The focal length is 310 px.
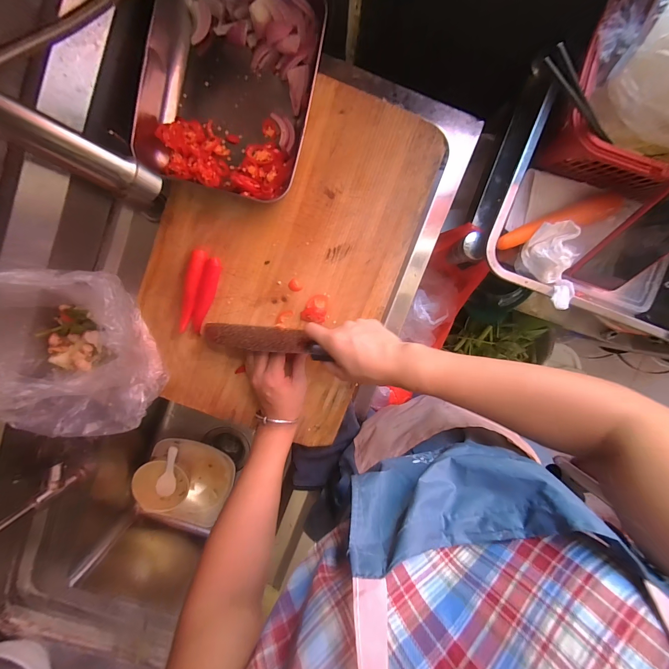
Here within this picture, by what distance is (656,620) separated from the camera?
0.502 ft

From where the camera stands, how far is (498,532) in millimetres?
215

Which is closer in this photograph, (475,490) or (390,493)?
(475,490)

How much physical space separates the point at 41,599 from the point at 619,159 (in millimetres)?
1049

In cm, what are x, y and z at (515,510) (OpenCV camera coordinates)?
(12.6, 12.3, 21.6)

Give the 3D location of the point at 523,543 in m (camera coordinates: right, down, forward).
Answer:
(0.124, 0.138, 0.204)

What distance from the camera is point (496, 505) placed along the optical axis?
0.734 ft

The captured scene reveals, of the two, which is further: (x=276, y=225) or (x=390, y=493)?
(x=276, y=225)

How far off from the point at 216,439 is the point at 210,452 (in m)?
0.037

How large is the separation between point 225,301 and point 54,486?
1.236 feet

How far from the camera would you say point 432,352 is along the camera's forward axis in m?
0.330

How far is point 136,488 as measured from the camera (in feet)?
2.154

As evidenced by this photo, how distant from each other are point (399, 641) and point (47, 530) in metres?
0.622

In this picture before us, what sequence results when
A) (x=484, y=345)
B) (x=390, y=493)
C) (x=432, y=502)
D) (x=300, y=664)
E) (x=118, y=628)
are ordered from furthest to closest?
(x=484, y=345)
(x=118, y=628)
(x=390, y=493)
(x=432, y=502)
(x=300, y=664)

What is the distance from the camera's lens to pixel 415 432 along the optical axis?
387 millimetres

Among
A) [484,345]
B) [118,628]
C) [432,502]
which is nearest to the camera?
[432,502]

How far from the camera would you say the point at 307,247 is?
43.1cm

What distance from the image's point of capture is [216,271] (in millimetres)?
424

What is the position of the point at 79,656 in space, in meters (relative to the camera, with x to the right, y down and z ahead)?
(-0.451, 0.569, 0.548)

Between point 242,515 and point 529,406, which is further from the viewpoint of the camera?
point 242,515

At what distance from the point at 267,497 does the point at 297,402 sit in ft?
0.385

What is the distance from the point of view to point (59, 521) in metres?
0.509

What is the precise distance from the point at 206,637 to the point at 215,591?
0.036 meters
